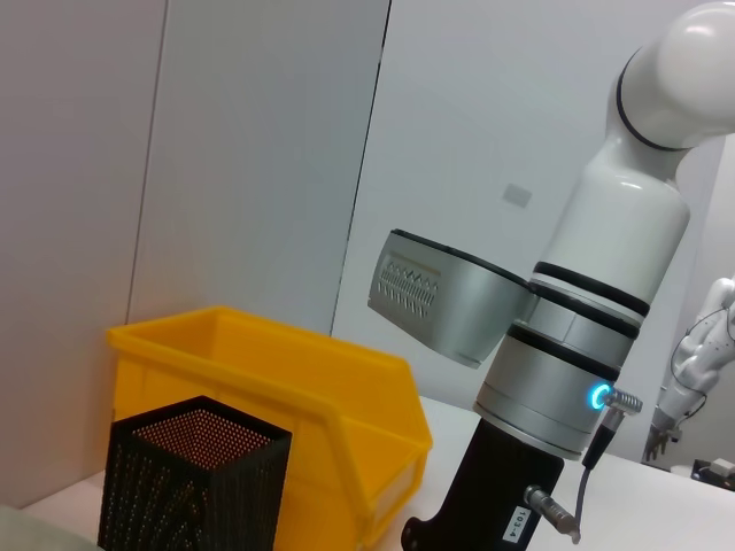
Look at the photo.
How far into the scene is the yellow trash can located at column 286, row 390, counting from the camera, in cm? Roughly 45.1 cm.
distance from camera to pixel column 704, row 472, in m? Close to 2.335 m.
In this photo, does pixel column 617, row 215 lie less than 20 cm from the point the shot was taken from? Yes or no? no
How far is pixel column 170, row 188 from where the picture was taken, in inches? The depth is 21.4 in.
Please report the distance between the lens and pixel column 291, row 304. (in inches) The camera is 31.0 in from pixel column 291, row 304.
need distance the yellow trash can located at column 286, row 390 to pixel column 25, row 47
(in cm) The distance is about 25.4 cm.
